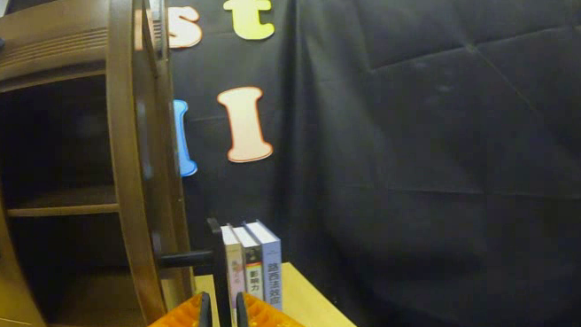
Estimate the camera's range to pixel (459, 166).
Seen from the camera, pixel (459, 166) lies at a depth of 24.2 in.
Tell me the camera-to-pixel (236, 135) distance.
Pixel (236, 135) has a depth from the camera of 43.4 in.
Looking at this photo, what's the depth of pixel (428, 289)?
The distance between the lens and pixel (428, 289) is 25.2 in.
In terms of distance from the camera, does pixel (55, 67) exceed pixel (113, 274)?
no
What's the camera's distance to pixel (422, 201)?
Pixel (422, 201) sits 27.6 in from the camera.
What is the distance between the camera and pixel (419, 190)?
From the lens, pixel (419, 190) is about 28.0 in away.
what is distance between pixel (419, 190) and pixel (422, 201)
A string stretched from pixel (419, 190) to pixel (422, 201) would measure 1.3 in.
